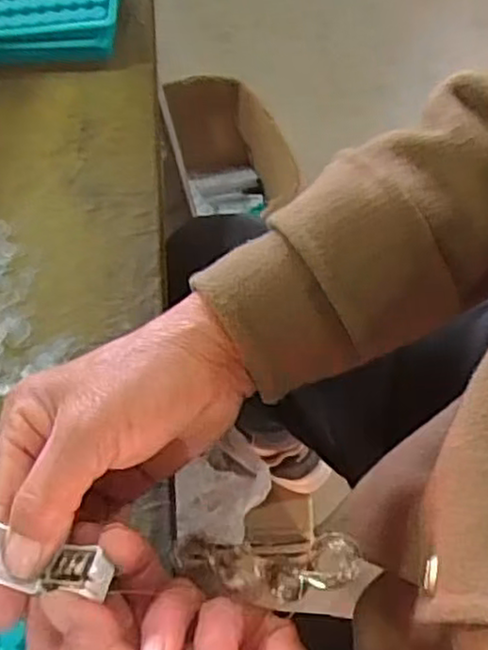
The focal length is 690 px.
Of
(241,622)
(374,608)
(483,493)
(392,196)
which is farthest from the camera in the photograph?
(374,608)

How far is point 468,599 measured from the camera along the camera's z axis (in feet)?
0.72

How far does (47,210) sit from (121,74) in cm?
11.5

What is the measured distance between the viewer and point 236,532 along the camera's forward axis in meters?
0.68

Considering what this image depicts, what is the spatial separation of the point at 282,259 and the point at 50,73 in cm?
28.6

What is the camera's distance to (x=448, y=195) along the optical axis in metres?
0.30

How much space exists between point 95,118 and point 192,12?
3.719 ft

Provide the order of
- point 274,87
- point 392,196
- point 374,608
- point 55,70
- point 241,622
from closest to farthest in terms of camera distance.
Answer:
point 241,622 < point 392,196 < point 374,608 < point 55,70 < point 274,87

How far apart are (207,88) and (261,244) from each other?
81.3 centimetres

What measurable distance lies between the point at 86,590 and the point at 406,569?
0.17 metres

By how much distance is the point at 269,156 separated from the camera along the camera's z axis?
3.323 feet

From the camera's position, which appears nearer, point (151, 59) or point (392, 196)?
point (392, 196)

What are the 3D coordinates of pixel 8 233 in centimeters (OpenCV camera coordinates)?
(-14.4, -5.7, 43.1)

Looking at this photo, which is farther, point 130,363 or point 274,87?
point 274,87

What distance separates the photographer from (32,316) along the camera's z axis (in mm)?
403

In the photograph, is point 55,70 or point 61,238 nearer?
point 61,238

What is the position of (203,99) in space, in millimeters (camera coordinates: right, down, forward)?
(-62, -348, 1056)

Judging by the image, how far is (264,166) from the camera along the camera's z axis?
3.519 feet

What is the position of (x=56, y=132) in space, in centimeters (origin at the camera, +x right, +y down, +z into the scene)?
(-12.4, -12.8, 46.0)

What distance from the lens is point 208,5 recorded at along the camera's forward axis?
1.48 m

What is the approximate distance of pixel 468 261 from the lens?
30.2 cm

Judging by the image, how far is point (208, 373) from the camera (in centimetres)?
28.0

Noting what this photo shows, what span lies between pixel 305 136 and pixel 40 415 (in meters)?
1.17
